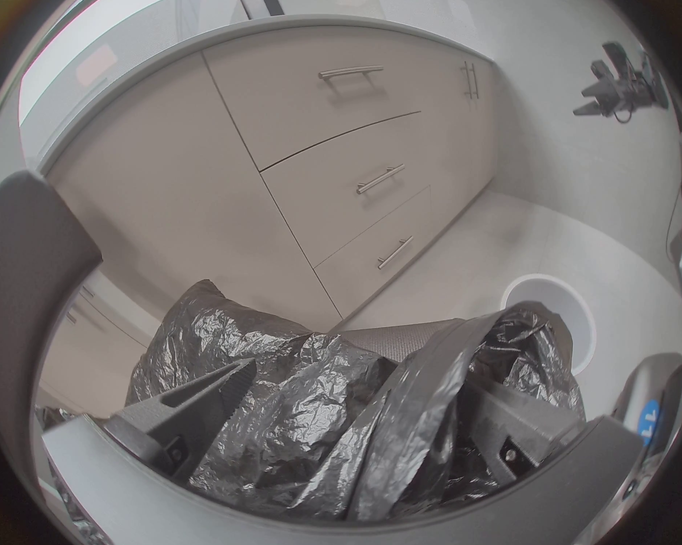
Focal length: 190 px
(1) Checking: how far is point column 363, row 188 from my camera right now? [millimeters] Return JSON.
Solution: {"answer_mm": 374}
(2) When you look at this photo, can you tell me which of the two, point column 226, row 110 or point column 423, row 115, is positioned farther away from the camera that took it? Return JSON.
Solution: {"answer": "point column 423, row 115"}
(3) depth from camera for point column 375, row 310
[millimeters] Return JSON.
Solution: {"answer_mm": 682}
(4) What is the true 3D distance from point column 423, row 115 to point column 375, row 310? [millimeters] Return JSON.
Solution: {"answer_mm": 642}
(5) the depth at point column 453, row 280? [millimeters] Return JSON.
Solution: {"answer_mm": 653}
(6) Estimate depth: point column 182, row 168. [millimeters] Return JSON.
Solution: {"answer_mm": 194}
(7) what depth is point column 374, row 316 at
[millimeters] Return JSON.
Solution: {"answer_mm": 668}
